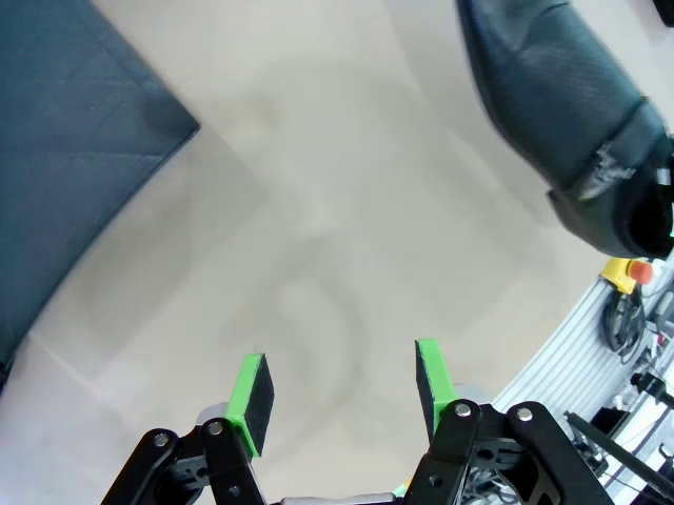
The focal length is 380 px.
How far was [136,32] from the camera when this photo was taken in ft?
0.69

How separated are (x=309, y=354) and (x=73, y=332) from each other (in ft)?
0.64

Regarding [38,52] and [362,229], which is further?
[362,229]

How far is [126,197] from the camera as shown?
7.31 inches

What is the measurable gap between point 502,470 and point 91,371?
11.94 inches

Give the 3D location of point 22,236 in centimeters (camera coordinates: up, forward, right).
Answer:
(1.3, 16.4, -18.0)

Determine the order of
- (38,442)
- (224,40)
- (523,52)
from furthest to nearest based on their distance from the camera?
(38,442) → (224,40) → (523,52)

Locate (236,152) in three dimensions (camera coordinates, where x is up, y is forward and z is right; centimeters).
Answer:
(7.4, 25.4, -7.1)

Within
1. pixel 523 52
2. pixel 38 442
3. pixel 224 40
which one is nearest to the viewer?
pixel 523 52

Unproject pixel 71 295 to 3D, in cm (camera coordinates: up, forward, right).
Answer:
(-2.8, 24.1, -20.4)

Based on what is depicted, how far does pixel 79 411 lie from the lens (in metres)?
0.26

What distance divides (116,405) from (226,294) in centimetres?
14.6

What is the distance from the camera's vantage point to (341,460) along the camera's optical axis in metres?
0.35

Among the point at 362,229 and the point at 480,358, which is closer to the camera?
the point at 362,229

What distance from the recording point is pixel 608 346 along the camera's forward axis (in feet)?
1.99

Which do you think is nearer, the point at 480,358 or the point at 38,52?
the point at 38,52

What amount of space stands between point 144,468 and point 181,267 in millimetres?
199

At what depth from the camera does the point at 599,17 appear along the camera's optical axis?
0.31 meters

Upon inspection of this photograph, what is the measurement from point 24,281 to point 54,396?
14.7 centimetres

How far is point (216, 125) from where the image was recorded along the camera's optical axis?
245 millimetres

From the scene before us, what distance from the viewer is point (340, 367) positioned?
319 millimetres

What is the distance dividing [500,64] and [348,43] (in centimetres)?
11.7

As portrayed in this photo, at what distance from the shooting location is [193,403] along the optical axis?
11.44 inches
